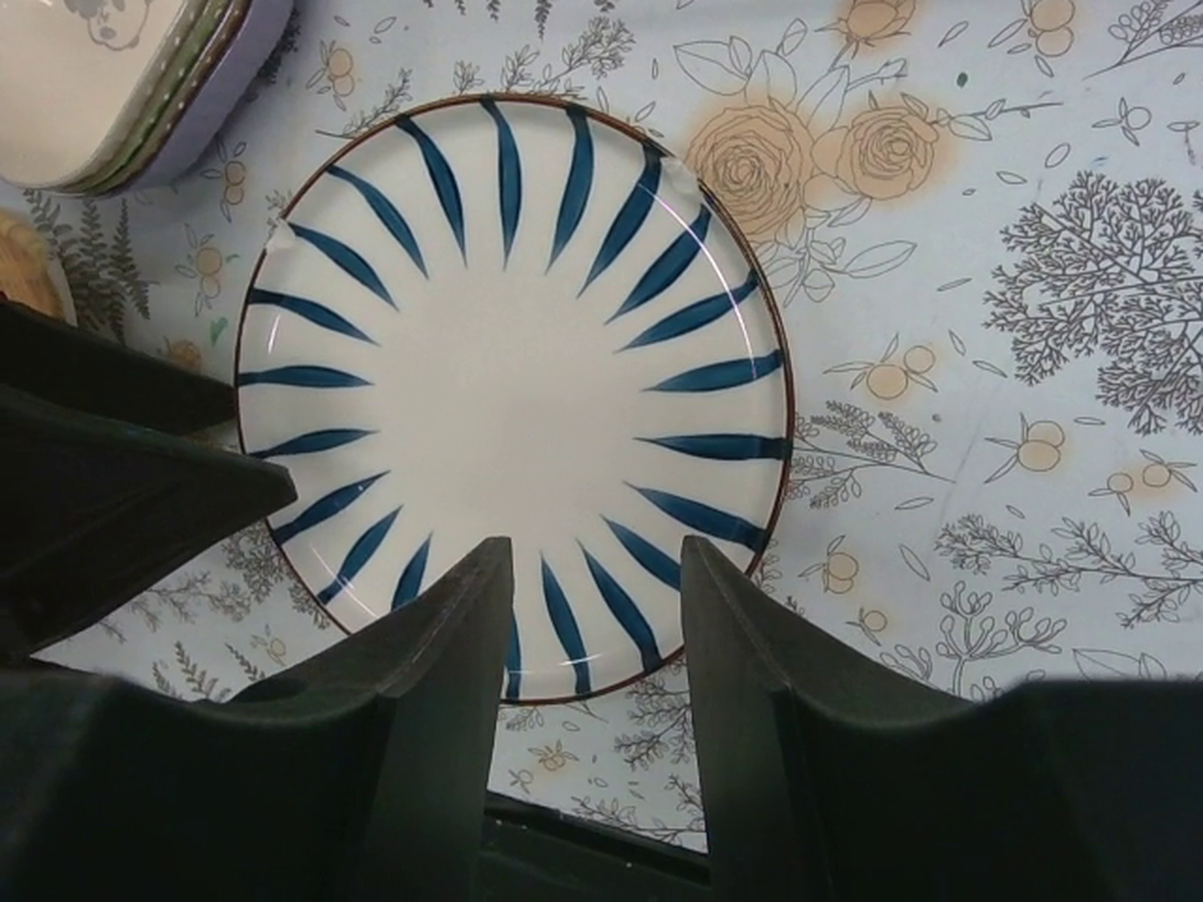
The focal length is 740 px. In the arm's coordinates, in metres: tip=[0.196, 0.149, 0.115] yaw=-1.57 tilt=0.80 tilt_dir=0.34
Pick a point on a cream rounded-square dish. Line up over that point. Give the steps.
Cream rounded-square dish: pixel (81, 61)
Spot straight below the gripper: (693, 484)
Offset right in the picture ≈ -0.230 m
Offset up in the picture ≈ 0.149 m
Picture right, in the arm's axes = (cos(yaw), sin(yaw)) = (cos(-1.57), sin(-1.57)) = (0.001, -1.000)
Picture up, in the arm's axes = (-sin(yaw), cos(yaw)) = (1.000, 0.001)
Move = offset right × picture right + offset up × picture up = -0.230 × (0.001, -1.000) + 0.149 × (1.000, 0.001) = (0.149, 0.230) m
New position = tip + move = (0.196, 0.149) + (0.149, 0.230) = (0.345, 0.379) m
Length of the move = √(0.149² + 0.230²) = 0.274 m
Already lined up (within 0.02 m)? 0.274 ≥ 0.02, so no
